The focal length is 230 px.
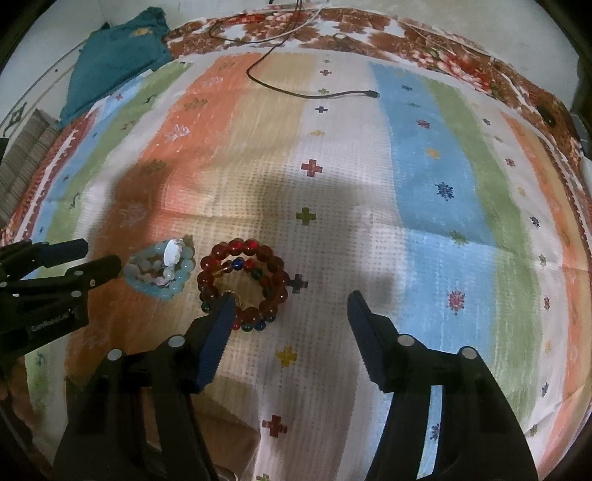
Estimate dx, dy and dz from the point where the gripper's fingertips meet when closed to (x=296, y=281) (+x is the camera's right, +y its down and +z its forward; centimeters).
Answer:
(0.0, -0.6, 4.3)

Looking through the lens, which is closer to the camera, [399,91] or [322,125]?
[322,125]

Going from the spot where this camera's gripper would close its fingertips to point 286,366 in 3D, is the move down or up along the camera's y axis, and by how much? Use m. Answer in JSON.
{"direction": "down", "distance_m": 0.053}

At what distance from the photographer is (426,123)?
0.814 feet

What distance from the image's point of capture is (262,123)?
0.810 ft

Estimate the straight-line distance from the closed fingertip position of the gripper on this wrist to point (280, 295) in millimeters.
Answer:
33

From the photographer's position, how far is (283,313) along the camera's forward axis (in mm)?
164

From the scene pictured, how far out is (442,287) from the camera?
159 mm

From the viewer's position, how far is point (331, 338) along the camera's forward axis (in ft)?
0.502

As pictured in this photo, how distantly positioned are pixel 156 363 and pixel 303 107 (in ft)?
0.981

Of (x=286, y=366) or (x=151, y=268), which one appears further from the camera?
(x=151, y=268)

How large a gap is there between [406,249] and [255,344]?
13.9cm

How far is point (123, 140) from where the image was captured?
25.8 cm

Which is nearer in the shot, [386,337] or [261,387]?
[386,337]

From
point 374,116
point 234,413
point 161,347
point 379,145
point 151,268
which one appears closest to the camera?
point 161,347

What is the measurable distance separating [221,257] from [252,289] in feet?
0.119

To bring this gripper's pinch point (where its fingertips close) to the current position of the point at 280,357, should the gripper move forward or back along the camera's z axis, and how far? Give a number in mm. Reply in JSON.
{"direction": "forward", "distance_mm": 21}

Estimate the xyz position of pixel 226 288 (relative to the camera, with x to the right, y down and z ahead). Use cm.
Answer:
(-5.5, 3.7, 17.4)

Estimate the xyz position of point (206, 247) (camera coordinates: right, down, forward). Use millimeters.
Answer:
(-77, 5, 187)

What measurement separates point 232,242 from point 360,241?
0.104 meters

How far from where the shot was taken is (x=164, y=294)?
0.170 m

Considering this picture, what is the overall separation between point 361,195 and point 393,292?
0.090 m

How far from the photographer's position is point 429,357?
63 millimetres

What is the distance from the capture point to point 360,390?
0.134 metres

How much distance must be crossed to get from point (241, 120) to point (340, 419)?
323 mm

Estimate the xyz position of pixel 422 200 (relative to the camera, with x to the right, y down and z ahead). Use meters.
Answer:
(0.124, -0.040, 0.194)

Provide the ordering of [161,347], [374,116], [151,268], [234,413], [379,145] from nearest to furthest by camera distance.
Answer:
1. [161,347]
2. [234,413]
3. [151,268]
4. [379,145]
5. [374,116]
